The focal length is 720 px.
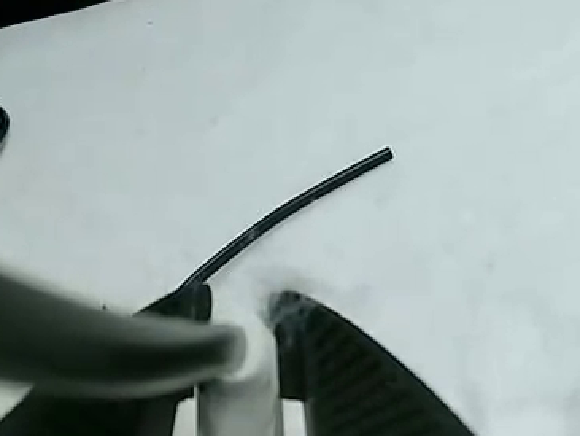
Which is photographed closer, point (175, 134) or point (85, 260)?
point (85, 260)

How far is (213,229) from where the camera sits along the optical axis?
300 millimetres

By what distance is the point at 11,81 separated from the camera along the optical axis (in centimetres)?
42.5

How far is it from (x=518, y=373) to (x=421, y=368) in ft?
0.095

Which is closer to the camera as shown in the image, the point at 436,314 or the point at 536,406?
the point at 536,406

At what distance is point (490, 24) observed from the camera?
33.8cm

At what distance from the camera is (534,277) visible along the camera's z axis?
0.248 m

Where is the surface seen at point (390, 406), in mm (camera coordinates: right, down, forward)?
(14, 27, 107)

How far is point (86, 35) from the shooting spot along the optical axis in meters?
0.435

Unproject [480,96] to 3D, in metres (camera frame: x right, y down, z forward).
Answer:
(0.081, -0.052, 0.310)

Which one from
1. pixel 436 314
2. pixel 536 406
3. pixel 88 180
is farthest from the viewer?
pixel 88 180

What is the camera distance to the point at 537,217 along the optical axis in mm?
263

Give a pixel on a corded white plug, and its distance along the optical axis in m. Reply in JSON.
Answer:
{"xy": [234, 417], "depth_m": 0.120}

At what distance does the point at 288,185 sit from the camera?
0.306m

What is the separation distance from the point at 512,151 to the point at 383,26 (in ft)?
0.360

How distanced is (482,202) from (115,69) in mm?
228

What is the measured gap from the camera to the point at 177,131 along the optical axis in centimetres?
35.0

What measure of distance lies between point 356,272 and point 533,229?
0.063 metres
